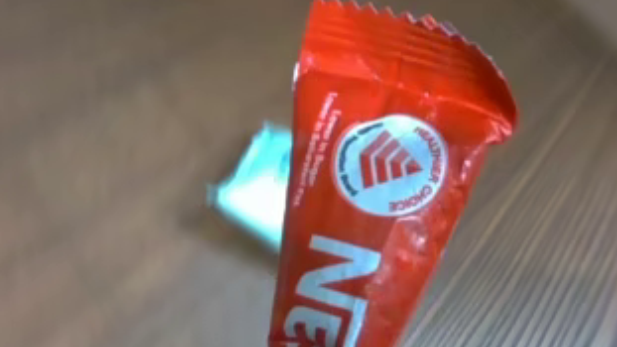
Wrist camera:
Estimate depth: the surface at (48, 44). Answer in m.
~0.378m
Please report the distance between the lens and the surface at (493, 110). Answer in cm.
~8.8cm
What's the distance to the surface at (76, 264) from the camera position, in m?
~0.314m
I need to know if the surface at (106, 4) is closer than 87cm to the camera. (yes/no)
yes
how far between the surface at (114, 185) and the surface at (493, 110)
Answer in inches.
~11.4in
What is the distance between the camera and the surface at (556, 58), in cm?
~61.6cm
